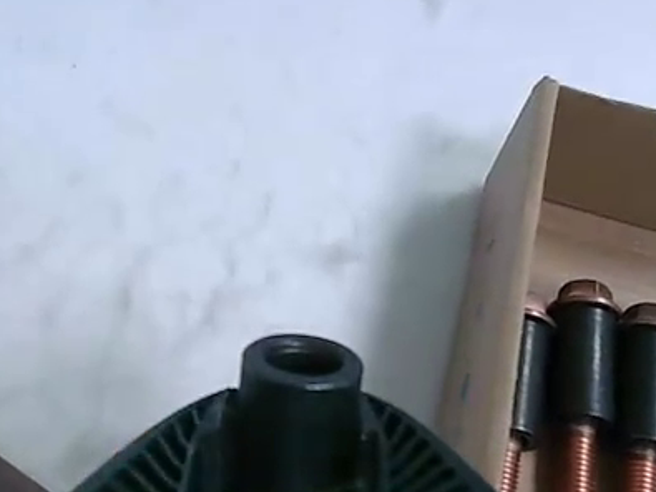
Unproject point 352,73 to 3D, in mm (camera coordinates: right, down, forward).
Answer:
(9, -63, 283)

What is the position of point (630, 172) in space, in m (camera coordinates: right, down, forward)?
(0.095, -0.023, 0.239)

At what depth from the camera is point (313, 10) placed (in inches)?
11.74

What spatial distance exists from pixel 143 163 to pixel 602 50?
7.29 inches

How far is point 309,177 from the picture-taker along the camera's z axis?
255 millimetres

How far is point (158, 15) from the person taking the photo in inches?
11.30

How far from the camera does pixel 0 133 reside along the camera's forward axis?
25.0cm

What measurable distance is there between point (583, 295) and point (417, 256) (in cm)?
5.2

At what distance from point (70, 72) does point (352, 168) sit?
10.5 centimetres

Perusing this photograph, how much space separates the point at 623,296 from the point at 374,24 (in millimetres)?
140

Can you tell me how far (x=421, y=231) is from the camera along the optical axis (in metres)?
0.249

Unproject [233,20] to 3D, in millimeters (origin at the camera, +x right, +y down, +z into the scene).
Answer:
(-36, -85, 290)

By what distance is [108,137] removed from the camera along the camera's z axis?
0.833 ft

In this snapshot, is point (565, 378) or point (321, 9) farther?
point (321, 9)

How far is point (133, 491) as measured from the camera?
10.3 cm

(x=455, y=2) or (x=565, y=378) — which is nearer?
(x=565, y=378)

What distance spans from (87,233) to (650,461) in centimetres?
17.7

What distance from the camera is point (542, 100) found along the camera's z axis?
21.5 centimetres

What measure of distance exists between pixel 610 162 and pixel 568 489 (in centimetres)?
10.2

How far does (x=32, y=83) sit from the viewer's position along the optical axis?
0.860 feet
